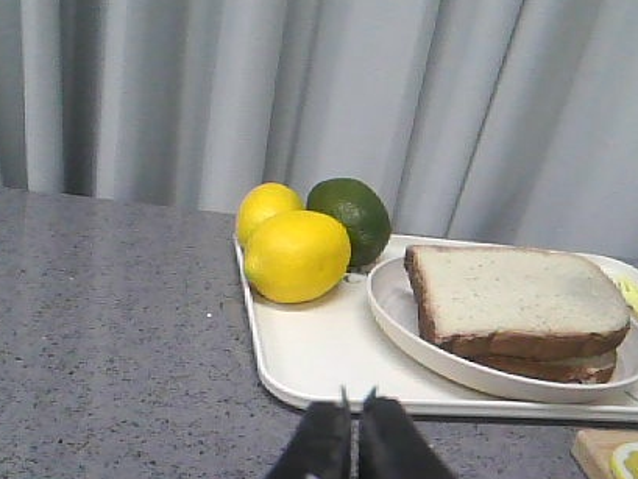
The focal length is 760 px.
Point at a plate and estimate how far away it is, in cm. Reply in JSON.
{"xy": [529, 390], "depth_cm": 44.0}
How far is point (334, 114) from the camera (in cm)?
69.4
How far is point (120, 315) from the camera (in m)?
0.483
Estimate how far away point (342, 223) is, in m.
0.583
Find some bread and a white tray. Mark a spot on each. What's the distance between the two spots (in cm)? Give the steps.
Bread: at (492, 301), depth ≈ 48.5 cm
White tray: at (322, 348), depth ≈ 48.6 cm
Offset in the image plane ≈ 11.2 cm
Depth offset = 48.6 - 48.5 = 0.1 cm
Straight-line distance = sqrt(offset in the image plane^2 + depth offset^2) = sqrt(11.2^2 + 0.1^2) = 11.2 cm
